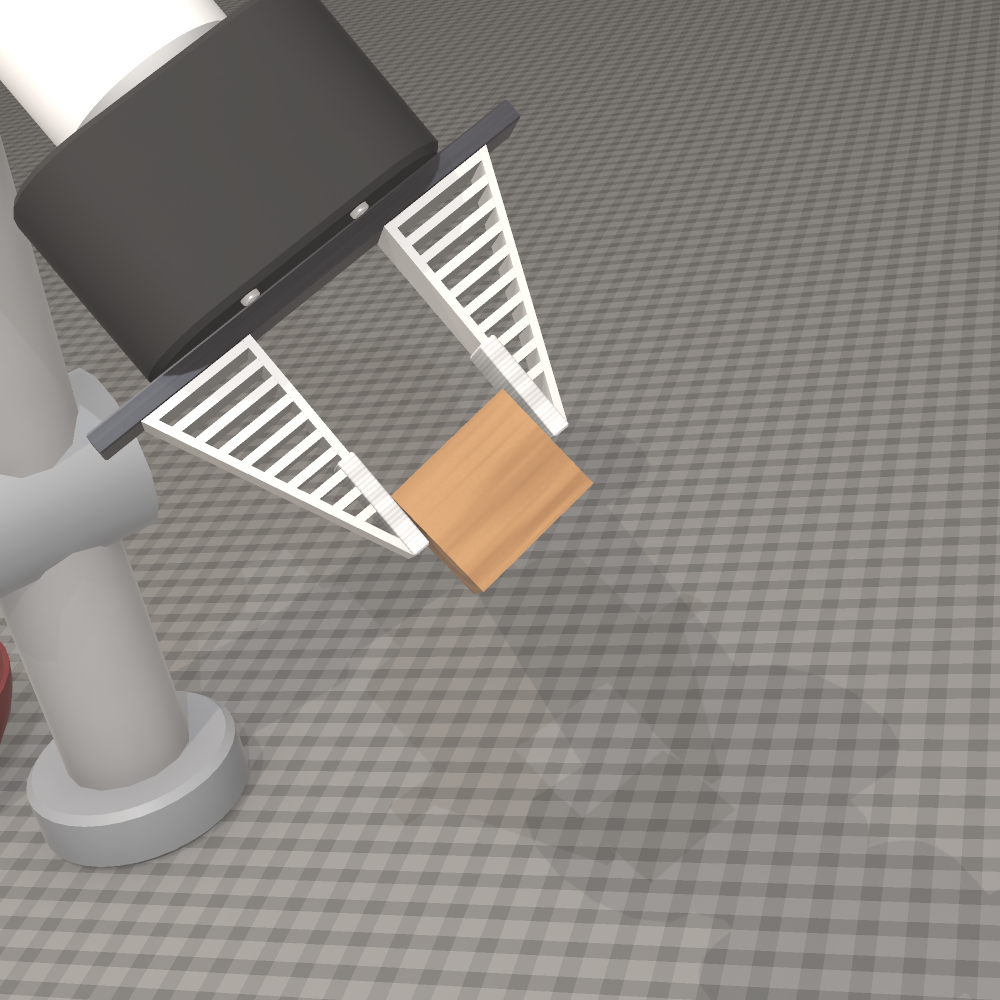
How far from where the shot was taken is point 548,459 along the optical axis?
421 mm

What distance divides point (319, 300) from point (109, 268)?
3.856 feet

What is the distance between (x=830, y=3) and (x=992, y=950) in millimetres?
1646

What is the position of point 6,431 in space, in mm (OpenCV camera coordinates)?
(-226, -31, 773)

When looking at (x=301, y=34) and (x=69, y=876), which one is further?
(x=69, y=876)

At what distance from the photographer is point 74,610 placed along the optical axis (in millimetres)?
831

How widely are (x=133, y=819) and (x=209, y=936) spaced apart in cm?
8.0

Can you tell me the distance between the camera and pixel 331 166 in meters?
0.401

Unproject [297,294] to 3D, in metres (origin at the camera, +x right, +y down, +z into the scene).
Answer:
(-0.050, -0.051, 0.415)

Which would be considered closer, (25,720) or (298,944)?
(298,944)

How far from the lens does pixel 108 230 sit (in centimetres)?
39.3

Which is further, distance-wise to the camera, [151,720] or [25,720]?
[25,720]

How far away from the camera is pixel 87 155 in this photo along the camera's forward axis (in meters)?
0.392

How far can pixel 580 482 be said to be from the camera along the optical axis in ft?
1.385

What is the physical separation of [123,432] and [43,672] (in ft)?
1.568

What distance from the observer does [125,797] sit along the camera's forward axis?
872 mm

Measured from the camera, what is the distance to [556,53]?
2.185 metres
